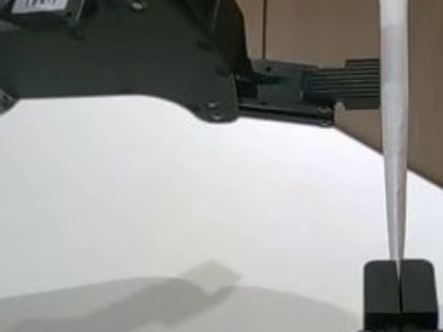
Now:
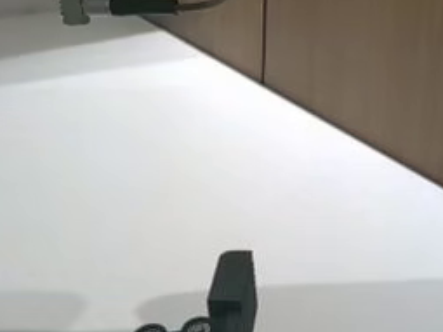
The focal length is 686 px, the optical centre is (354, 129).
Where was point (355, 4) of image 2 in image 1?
[355, 6]
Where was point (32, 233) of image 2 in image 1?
[33, 234]
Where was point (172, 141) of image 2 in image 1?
[173, 143]
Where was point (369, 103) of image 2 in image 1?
hidden
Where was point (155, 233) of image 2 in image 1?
[156, 234]
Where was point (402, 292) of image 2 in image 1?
hidden
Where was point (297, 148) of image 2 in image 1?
[298, 150]
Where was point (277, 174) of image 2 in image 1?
[277, 176]
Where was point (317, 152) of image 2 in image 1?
[317, 153]
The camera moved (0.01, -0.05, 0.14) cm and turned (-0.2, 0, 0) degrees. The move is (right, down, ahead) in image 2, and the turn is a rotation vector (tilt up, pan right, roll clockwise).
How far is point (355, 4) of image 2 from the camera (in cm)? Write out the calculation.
Match in image 1: (355, 6)
Lens distortion: small
Corrected for the turn = (355, 6) rotated by (0.2, 0, 0) degrees = (355, 4)
Parallax in x = 355 - 355 = 0 px, too small to triangulate
Estimated depth: about 60.7 cm
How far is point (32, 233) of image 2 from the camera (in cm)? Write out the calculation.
Match in image 1: (33, 234)
Lens distortion: small
Corrected for the turn = (33, 234) rotated by (0.2, 0, 0) degrees = (33, 232)
Parallax in x = 33 - 32 = 1 px, too small to triangulate
Estimated depth: about 46.9 cm
